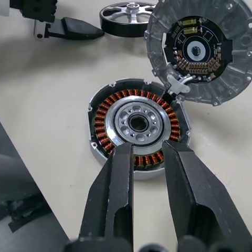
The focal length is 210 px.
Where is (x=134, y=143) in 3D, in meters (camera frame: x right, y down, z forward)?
(0.007, 0.014, 0.173)

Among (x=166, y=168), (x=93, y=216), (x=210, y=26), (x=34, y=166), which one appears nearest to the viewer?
(x=93, y=216)

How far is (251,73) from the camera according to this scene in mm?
136

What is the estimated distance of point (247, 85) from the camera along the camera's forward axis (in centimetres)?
14.2

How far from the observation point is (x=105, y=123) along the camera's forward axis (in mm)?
180

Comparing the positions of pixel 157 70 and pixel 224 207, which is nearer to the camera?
pixel 224 207

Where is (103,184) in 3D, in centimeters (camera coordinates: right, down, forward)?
(-0.7, 2.0, 7.0)

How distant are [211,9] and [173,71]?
0.057 metres

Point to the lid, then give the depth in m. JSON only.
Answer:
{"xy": [204, 49], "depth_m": 0.152}

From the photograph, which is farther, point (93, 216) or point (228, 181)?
point (228, 181)

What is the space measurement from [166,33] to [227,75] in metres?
0.057

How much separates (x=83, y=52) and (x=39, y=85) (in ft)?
0.222

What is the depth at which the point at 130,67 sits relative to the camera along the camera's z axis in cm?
24.0

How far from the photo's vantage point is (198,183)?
0.224 ft

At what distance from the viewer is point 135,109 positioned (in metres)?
0.191

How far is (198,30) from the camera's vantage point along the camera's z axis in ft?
0.485

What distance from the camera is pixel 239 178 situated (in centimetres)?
18.9

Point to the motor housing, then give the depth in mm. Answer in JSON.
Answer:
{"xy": [138, 123], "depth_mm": 185}
